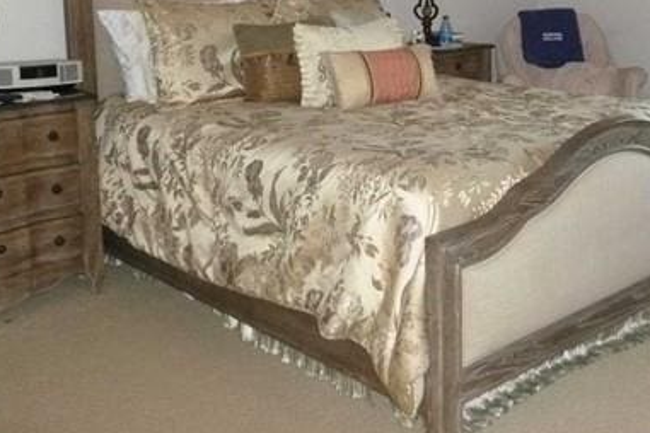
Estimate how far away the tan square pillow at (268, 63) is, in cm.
382.0
